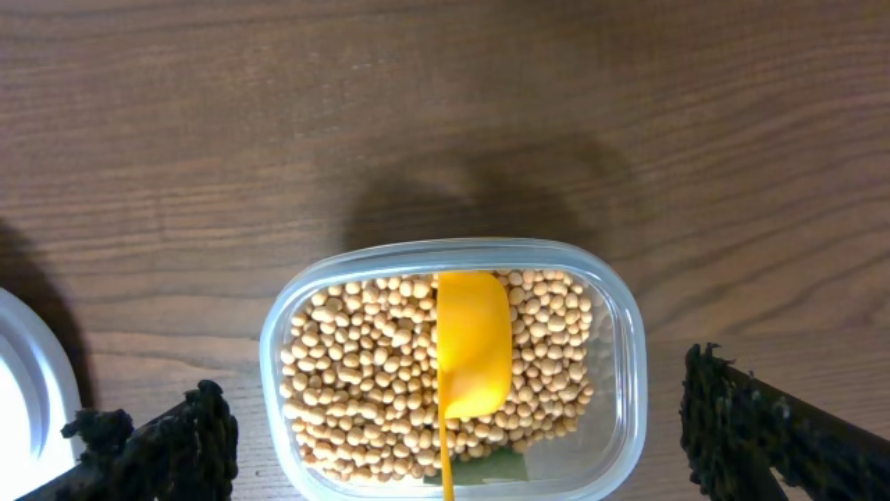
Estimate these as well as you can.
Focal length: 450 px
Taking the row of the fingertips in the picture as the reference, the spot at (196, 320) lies above it.
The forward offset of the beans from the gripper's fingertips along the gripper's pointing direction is 89 millimeters.
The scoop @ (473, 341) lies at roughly 195 millimeters from the camera.
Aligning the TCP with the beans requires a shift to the left.
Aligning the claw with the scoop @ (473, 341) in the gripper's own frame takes 14 millimeters to the right and 46 millimeters down.
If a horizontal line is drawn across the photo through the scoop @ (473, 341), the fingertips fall below it.
